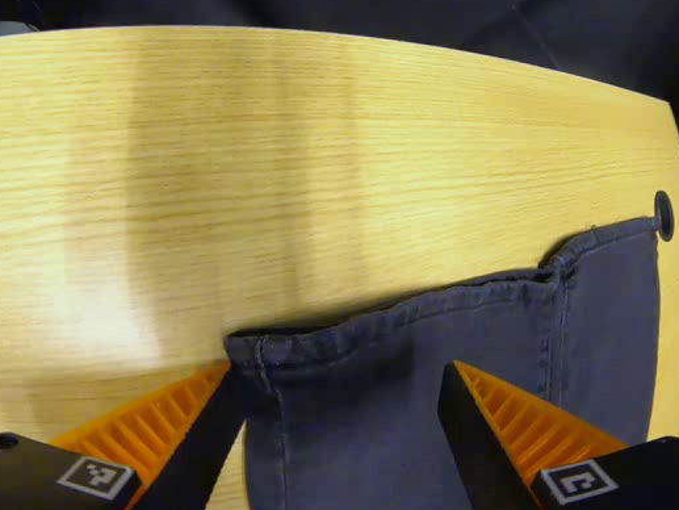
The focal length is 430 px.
Determine whether the spot at pixel (259,342) is positioned at a distance of less than 300 millimeters from the camera. Answer: Yes.
Determine whether the spot at pixel (552,53) is positioned at a distance of less than 1000 millimeters from the camera. Answer: Yes.
Determine whether the spot at pixel (336,325) is positioned at a distance of less than 86 millimeters from the camera. Answer: No.
Determine whether the spot at pixel (486,201) is positioned at a distance of less than 100 millimeters from the camera. Answer: No.
